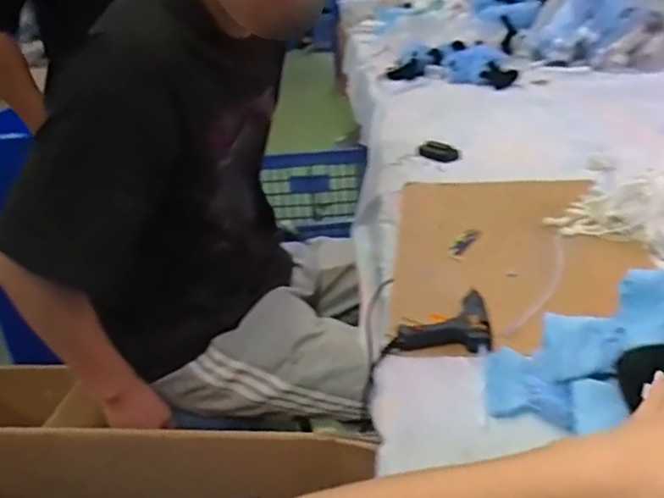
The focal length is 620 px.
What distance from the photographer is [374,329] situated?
2.762 feet

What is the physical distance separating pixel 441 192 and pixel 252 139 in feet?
1.18

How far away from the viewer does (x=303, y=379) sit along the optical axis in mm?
868

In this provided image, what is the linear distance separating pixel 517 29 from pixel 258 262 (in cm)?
154.9

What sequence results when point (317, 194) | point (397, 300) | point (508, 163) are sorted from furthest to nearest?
point (317, 194) → point (508, 163) → point (397, 300)

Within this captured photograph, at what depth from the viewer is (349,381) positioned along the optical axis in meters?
0.86

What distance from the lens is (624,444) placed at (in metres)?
0.32

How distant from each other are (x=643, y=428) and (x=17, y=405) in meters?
1.38

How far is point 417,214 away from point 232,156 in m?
0.36

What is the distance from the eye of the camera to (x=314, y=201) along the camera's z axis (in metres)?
2.38

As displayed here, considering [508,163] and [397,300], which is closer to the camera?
[397,300]

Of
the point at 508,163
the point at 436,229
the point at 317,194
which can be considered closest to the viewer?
the point at 436,229

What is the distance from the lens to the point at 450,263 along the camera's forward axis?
84.9 cm

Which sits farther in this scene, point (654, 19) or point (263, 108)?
point (654, 19)

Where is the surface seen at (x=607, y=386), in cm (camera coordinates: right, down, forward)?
(22.3, 11.1, 50.2)

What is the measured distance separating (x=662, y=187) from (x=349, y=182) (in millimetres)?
1549

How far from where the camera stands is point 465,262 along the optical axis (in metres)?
0.85

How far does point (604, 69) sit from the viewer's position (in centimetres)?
187.0

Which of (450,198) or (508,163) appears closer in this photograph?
(450,198)

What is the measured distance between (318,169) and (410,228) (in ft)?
4.35

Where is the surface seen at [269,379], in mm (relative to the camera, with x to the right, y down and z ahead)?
(-88, 183, 873)

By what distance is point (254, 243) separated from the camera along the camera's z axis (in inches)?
42.89

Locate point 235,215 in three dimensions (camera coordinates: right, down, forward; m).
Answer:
(-0.149, -0.052, 0.962)
